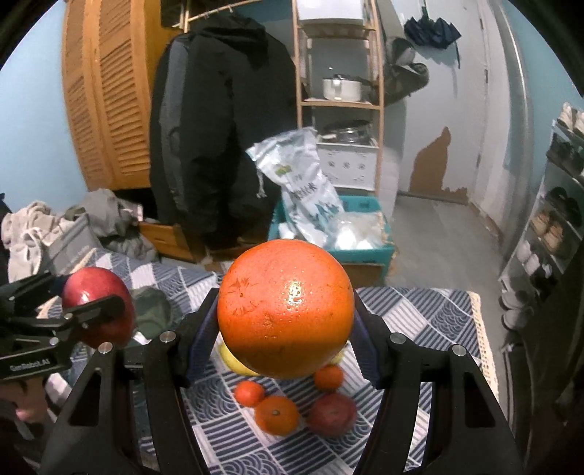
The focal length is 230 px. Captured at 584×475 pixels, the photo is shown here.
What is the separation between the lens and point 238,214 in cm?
77.7

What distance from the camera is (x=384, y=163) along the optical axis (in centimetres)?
100.3

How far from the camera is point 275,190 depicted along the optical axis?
0.703 metres

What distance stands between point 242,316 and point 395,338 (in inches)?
2.34

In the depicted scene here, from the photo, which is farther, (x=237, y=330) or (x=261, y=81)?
(x=261, y=81)

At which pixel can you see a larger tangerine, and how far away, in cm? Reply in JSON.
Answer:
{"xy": [277, 415], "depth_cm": 22.6}

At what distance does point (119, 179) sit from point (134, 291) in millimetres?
712

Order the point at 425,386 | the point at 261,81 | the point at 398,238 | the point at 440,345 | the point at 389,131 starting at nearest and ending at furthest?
the point at 425,386
the point at 440,345
the point at 261,81
the point at 389,131
the point at 398,238

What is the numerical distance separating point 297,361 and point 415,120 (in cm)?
165.2

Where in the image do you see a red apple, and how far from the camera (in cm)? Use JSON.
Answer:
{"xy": [331, 415], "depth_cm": 21.8}

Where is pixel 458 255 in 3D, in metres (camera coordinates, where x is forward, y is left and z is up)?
(0.979, -0.990, -0.109)

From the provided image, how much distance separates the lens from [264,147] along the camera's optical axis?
0.566m

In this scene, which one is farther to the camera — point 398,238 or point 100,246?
point 398,238

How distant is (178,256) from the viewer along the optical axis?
1.054 m

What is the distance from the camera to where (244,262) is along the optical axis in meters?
0.098

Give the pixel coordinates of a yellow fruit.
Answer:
(233, 361)

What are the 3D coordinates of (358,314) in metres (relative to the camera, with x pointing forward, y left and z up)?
(0.089, -0.033, -0.033)

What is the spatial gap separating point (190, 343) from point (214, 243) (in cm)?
92.7

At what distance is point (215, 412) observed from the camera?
260 mm

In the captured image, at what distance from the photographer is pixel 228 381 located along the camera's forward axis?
1.008ft
